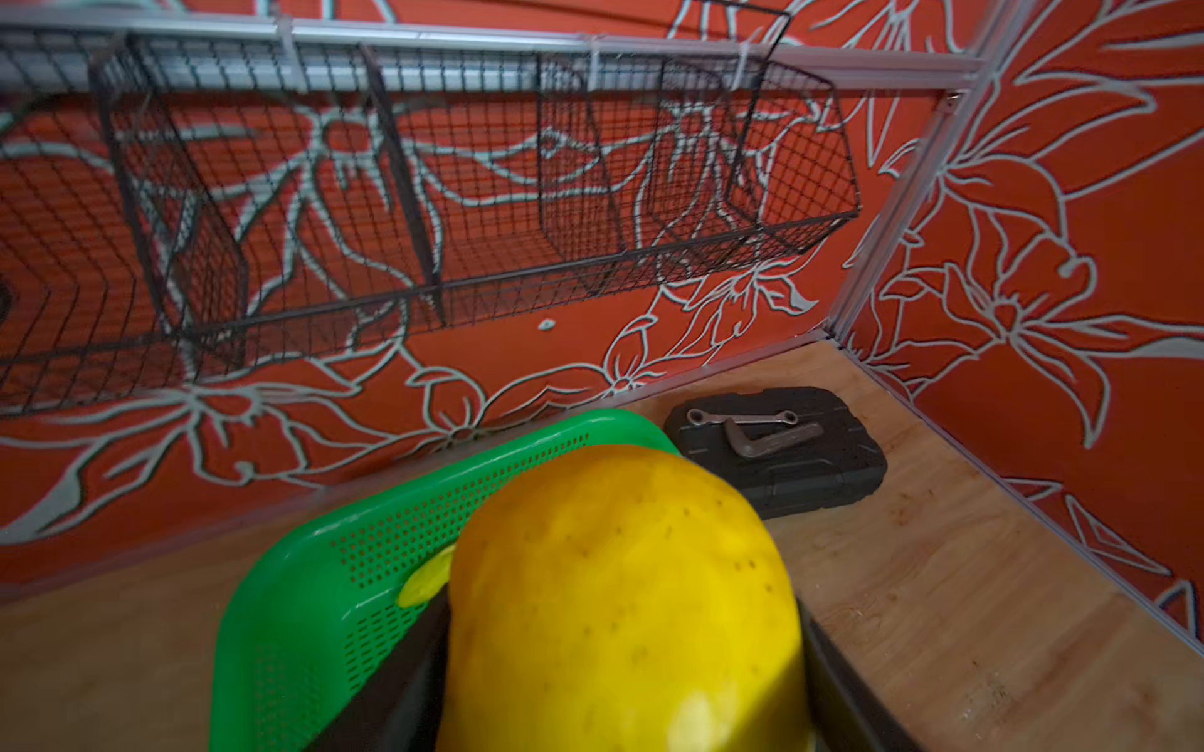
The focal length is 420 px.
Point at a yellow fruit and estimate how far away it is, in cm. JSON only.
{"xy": [629, 633], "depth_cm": 6.3}
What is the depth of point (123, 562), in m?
0.412
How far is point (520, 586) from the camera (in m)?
0.068
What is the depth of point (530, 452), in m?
0.424
